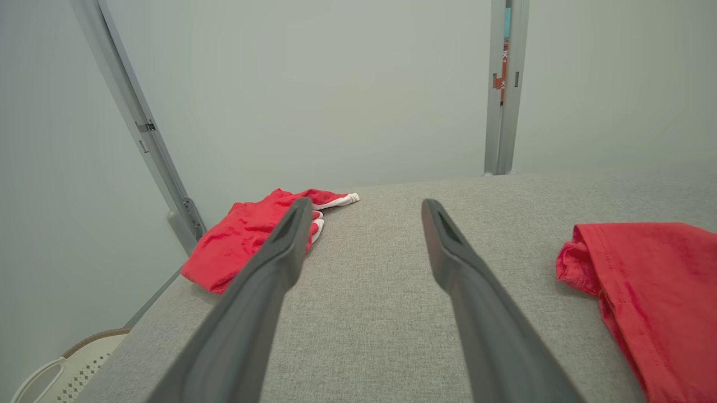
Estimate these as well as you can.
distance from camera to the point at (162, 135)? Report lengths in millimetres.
842 millimetres
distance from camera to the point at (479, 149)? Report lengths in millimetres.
760 millimetres
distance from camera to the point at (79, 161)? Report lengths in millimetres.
582 millimetres
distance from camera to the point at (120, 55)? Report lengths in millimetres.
724 millimetres
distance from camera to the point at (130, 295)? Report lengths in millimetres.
688 millimetres
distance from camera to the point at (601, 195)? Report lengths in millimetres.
364 millimetres
